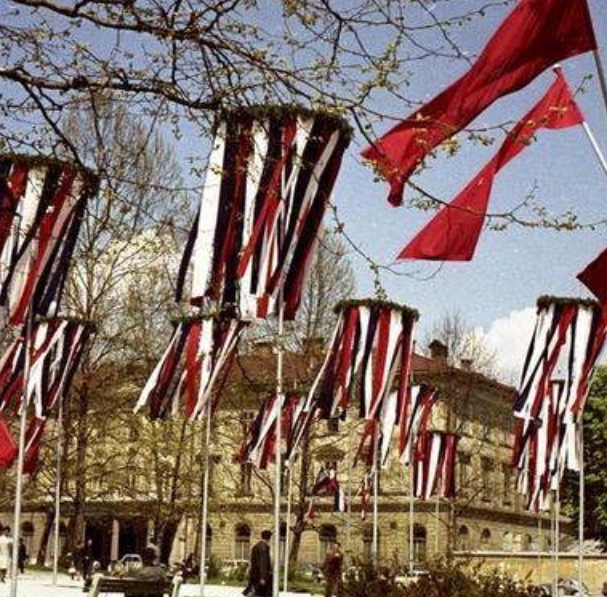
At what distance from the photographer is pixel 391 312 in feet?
82.5

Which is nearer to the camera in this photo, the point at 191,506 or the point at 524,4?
the point at 524,4

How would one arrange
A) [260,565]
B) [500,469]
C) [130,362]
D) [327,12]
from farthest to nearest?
1. [500,469]
2. [130,362]
3. [260,565]
4. [327,12]

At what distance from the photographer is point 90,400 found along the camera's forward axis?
4374cm

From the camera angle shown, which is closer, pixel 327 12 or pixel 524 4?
pixel 327 12

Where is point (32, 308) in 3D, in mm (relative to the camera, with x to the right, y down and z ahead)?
(-4655, 167, 20577)

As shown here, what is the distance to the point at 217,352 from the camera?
72.9ft

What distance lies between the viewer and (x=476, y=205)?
473 inches

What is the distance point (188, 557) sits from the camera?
55.8m

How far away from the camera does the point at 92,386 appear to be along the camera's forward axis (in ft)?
138

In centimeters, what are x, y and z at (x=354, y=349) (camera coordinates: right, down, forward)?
(108, 108, 2476)

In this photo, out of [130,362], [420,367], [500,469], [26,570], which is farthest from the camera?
[500,469]

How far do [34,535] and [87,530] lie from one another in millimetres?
3489

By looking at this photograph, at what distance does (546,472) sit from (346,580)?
13.1 metres

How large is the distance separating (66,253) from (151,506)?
4255 centimetres

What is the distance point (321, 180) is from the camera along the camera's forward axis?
13.7 meters

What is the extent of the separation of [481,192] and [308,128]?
7.38 feet

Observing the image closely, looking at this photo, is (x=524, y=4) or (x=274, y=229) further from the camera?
(x=274, y=229)

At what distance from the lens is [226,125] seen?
1018 centimetres

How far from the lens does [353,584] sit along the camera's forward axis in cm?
1364

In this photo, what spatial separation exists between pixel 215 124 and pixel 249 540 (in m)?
64.7

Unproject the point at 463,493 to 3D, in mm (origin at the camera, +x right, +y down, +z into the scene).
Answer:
(7981, 9738, 58522)

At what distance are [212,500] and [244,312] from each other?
1919 inches
